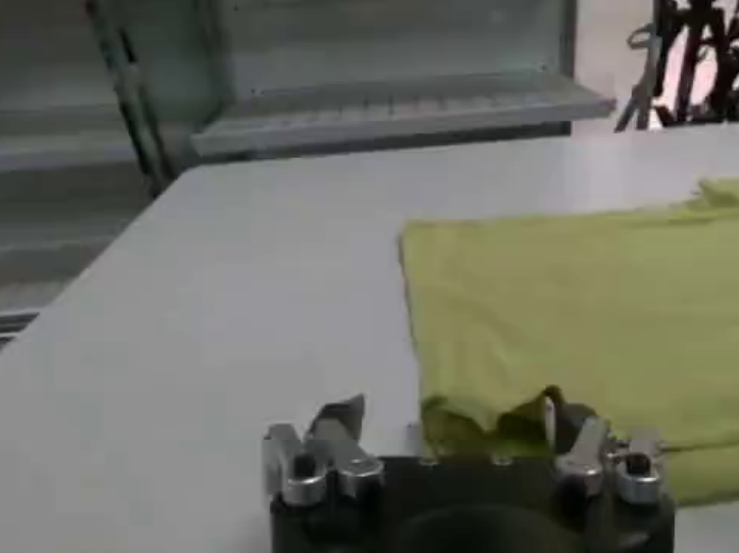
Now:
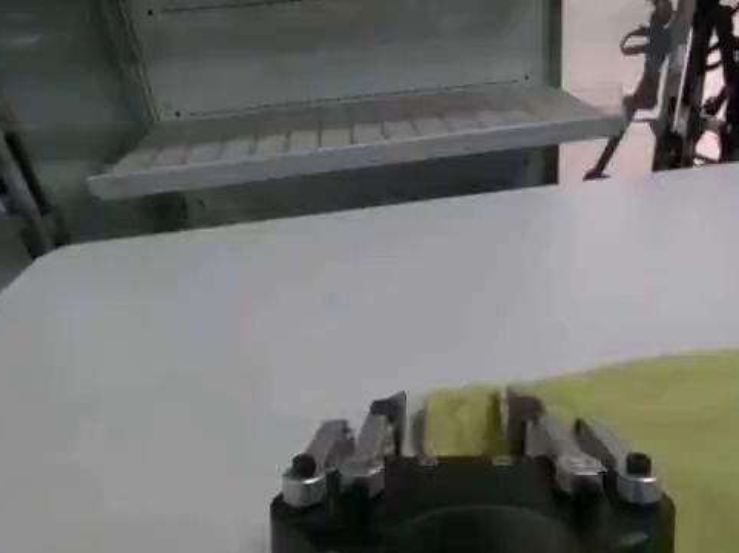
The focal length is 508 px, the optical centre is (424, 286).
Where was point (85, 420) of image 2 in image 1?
[238, 233]
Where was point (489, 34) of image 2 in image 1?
[514, 29]
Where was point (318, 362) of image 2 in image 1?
[356, 216]
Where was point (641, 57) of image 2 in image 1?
[644, 51]
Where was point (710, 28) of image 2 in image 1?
[703, 26]
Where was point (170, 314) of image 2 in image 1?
[273, 197]
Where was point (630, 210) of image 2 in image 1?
[565, 154]
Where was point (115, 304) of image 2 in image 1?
[240, 193]
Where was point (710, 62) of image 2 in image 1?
[698, 55]
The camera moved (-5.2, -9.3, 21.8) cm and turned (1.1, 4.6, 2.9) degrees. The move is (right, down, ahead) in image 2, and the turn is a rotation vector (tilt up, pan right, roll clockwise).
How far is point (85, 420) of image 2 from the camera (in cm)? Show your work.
Same point in image 1: (238, 233)
Lens distortion: small
Corrected for the turn = (238, 233) rotated by (-1.1, -4.6, -2.9) degrees = (188, 252)
Shift in y = 252 − 420 = -168 px
Pixels from centre = 252 − 286 = -34 px
Depth = (focal length × move down − pixels from centre × move ahead) ÷ shift = (508 × (-9.3) − (-34) × 21.8) ÷ (-168) = (-4724.4 − (-741.2)) ÷ (-168) = -3983.2 ÷ (-168) = 23.7 cm
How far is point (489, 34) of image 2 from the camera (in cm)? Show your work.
Same point in image 1: (514, 29)
Lens distortion: small
Corrected for the turn = (514, 29) rotated by (-1.1, -4.6, -2.9) degrees = (459, 40)
Shift in x = 459 − 489 = -30 px
Pixels from centre = 459 − 424 = 35 px
Depth = (focal length × move right − pixels from centre × move ahead) ÷ shift = (508 × (-5.2) − 35 × 21.8) ÷ (-30) = (-2641.6 − 763) ÷ (-30) = -3404.6 ÷ (-30) = 113.5 cm
